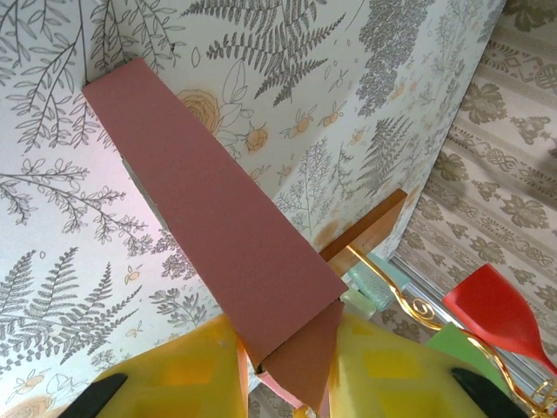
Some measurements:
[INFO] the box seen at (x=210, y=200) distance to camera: 0.10 m
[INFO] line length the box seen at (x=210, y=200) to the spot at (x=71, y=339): 0.20 m
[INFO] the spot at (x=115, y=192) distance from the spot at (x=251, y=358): 0.13 m
